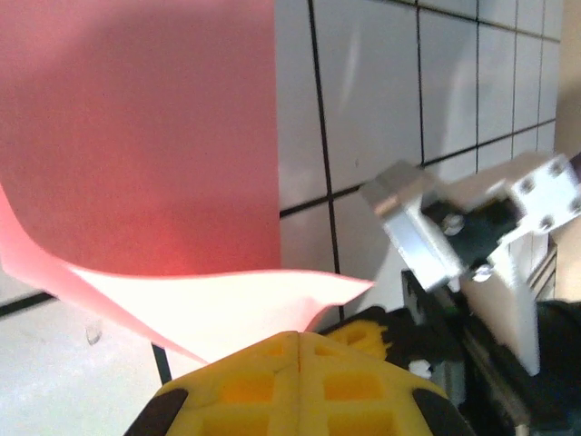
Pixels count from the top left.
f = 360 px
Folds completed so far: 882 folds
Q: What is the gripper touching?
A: The edge of a thin pink sheet, it seems
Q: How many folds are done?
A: 882 folds
Q: Give the depth of point x=393, y=300 relative to the camera. A rough figure will do.
A: About 0.24 metres
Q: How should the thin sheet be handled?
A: Grip it gently by an edge so that it doesn't crease or tear.
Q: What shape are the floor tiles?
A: Square or rectangular
Q: The sheet located at x=136, y=136 is how far from the camera? A rough figure will do.
A: About 0.12 metres
